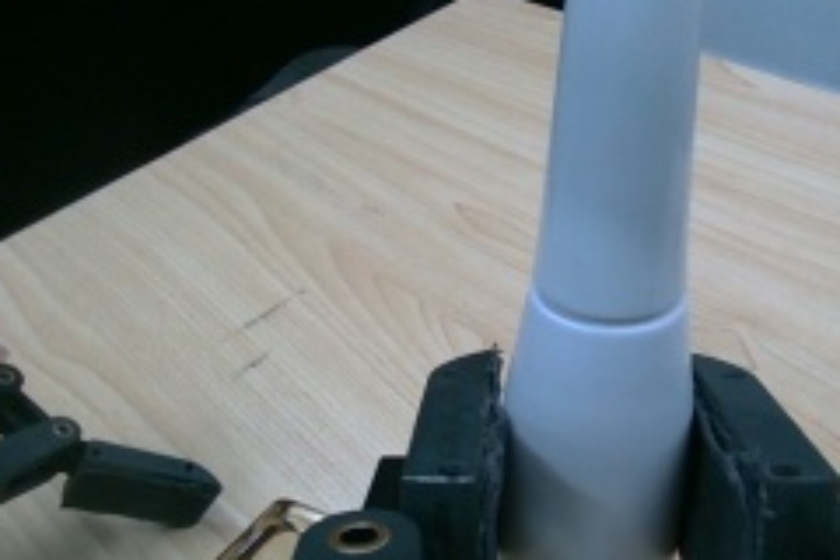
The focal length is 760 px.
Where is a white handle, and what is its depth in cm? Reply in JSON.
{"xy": [603, 474], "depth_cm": 8.5}
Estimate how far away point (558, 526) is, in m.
0.09
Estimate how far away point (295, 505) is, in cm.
24.7
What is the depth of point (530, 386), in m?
0.09
